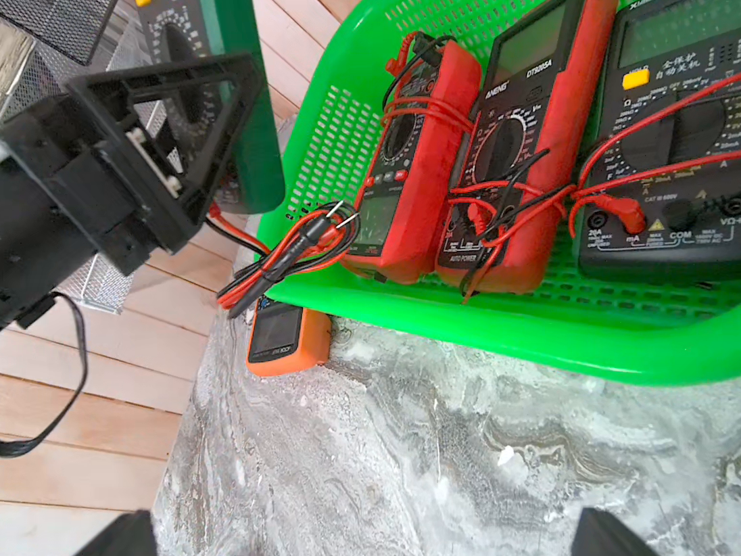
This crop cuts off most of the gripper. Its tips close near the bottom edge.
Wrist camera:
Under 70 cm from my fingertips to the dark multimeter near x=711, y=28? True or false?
true
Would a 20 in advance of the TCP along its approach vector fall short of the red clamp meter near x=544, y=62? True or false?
false
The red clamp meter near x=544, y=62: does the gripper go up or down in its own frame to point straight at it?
up
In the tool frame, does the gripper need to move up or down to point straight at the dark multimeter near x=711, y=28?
up
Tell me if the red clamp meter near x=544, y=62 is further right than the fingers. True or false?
true
